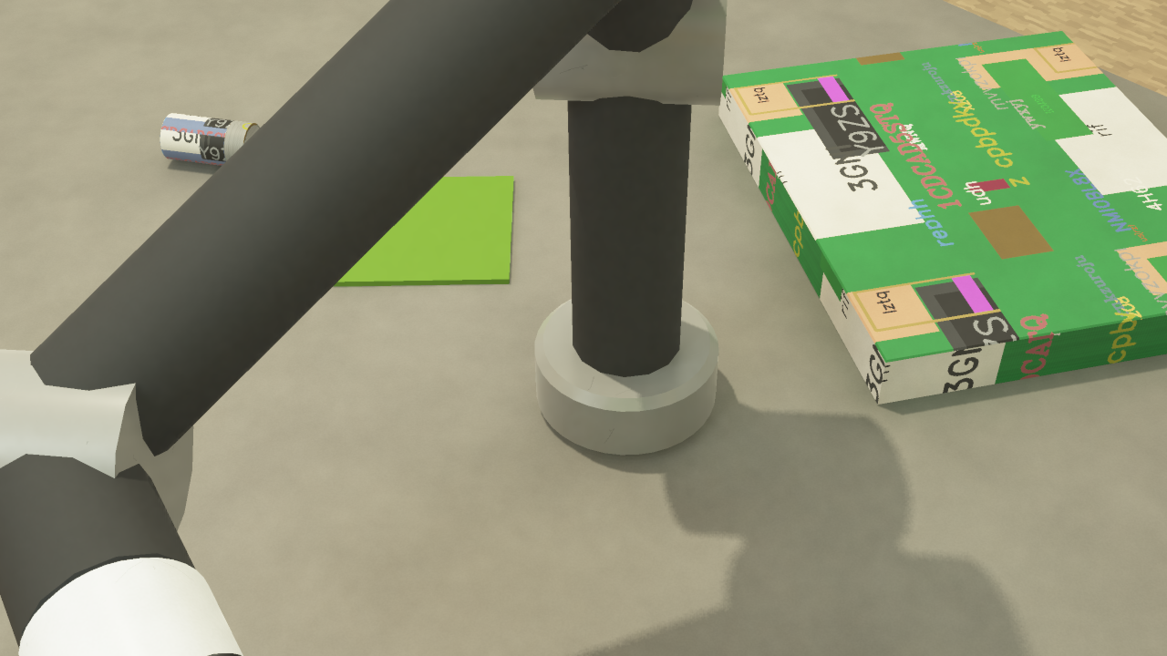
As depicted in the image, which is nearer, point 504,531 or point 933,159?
point 504,531

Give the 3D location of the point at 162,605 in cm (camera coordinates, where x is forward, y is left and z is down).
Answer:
(34.4, 10.5, 7.0)

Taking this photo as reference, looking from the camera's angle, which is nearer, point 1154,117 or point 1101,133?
point 1101,133

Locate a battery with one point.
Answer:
(203, 138)

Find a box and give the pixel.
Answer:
[965,208]

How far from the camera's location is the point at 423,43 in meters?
0.40

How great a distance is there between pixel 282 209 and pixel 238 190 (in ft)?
0.05

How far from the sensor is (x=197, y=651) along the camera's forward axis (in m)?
0.34

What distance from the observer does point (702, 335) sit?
24.21 inches

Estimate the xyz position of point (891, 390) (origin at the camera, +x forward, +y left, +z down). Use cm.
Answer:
(62.5, -14.0, 2.8)

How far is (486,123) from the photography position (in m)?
0.41

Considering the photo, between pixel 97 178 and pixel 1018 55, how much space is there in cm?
53.4

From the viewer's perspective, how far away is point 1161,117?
0.80m

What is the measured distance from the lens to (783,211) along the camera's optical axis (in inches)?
28.33

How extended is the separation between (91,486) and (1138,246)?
0.51 metres

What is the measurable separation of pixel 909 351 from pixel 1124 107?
250mm

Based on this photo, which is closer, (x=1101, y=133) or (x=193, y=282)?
(x=193, y=282)

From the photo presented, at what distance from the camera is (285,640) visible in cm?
53.7

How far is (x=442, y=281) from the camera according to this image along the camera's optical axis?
0.70 metres
